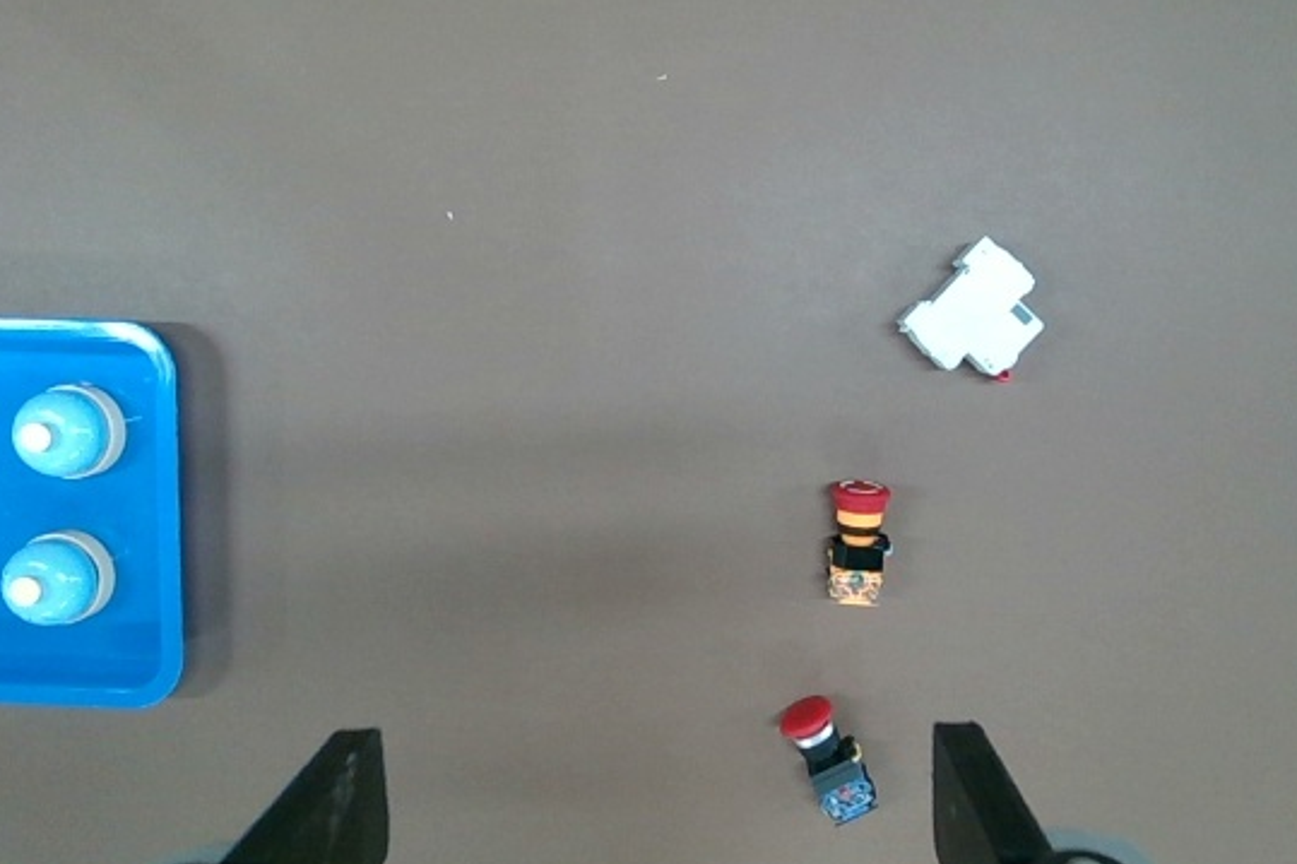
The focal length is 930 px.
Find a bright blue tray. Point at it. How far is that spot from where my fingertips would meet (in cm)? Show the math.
Where the fingertips would meet: at (658, 742), depth ≈ 16.4 cm
Bright blue tray: at (119, 658), depth ≈ 65.2 cm
Forward = object depth - fingertip depth = 65.2 - 16.4 = 48.8 cm
Right of the fingertips ≈ -41.4 cm
Down from the fingertips ≈ 12.0 cm
Straight-line distance = √(forward² + right² + down²) = √(48.8² + (-41.4)² + 12.0²) = 65.1 cm
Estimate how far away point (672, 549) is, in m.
0.634
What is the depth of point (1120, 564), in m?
0.619
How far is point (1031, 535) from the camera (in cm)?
62.1
